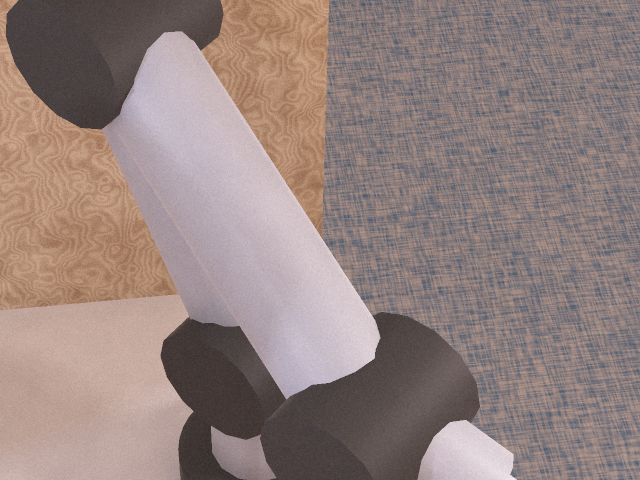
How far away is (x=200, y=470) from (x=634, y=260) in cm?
138.8

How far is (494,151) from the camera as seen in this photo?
2438mm

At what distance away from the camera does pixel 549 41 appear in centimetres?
262.6

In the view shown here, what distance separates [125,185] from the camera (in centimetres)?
107.1

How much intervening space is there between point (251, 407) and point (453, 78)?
1702 mm

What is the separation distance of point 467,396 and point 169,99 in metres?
0.217

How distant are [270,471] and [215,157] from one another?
0.887 feet

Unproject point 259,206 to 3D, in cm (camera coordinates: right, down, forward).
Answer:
(-3.1, -1.7, 80.5)

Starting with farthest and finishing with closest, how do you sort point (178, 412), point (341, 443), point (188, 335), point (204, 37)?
1. point (178, 412)
2. point (188, 335)
3. point (204, 37)
4. point (341, 443)

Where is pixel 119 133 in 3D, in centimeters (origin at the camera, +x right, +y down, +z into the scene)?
(-10.6, -5.6, 83.4)

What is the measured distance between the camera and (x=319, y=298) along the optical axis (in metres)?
0.799

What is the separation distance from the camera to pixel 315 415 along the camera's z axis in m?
0.773

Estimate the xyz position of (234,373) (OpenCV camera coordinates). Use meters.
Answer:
(-0.049, 0.076, 0.901)

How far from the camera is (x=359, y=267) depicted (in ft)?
7.427

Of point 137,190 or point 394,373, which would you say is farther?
point 137,190

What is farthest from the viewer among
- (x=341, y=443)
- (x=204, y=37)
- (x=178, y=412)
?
(x=178, y=412)

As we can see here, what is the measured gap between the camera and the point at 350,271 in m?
2.258

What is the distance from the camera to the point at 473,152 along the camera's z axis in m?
2.435

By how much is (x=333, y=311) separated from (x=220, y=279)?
0.062 metres

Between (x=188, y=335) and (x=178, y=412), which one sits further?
(x=178, y=412)

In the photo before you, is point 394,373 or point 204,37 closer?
point 394,373

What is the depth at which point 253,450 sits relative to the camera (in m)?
0.980

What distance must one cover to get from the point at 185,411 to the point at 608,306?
4.078ft
